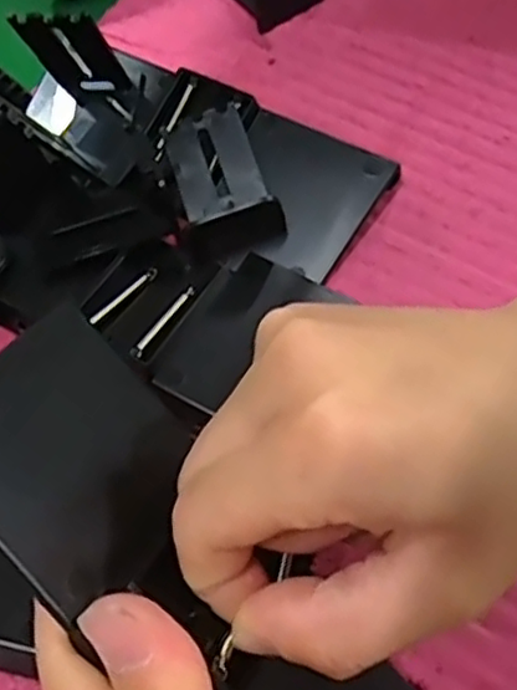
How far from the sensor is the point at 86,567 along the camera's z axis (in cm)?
18.0

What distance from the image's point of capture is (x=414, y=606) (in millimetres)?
169

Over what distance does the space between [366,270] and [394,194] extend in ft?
0.132

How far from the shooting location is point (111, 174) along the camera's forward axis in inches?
12.21

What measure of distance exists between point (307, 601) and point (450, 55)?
273 millimetres

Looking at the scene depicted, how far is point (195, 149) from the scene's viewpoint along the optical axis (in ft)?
1.011

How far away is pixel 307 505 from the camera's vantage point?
0.156 meters

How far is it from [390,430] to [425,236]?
0.179 m

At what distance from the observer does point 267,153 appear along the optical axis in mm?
322

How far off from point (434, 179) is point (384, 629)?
21.1 centimetres

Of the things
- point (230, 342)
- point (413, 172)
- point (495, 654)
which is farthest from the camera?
point (413, 172)

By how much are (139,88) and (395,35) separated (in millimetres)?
126

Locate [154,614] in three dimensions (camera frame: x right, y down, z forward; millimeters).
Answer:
(-23, 59, 169)

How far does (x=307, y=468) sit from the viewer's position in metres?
0.154

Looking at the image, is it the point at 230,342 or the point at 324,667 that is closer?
the point at 324,667

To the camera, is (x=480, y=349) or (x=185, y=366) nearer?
(x=480, y=349)

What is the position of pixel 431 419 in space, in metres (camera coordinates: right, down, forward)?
(0.035, 0.015, 0.157)

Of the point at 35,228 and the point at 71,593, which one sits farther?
the point at 35,228

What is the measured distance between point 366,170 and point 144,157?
92 millimetres

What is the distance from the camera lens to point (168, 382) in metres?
0.274

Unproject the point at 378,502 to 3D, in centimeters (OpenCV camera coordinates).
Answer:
(2.4, 3.1, 15.4)

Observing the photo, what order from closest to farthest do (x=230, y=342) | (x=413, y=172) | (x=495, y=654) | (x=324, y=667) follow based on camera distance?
1. (x=324, y=667)
2. (x=495, y=654)
3. (x=230, y=342)
4. (x=413, y=172)

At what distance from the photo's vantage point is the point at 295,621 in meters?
0.174
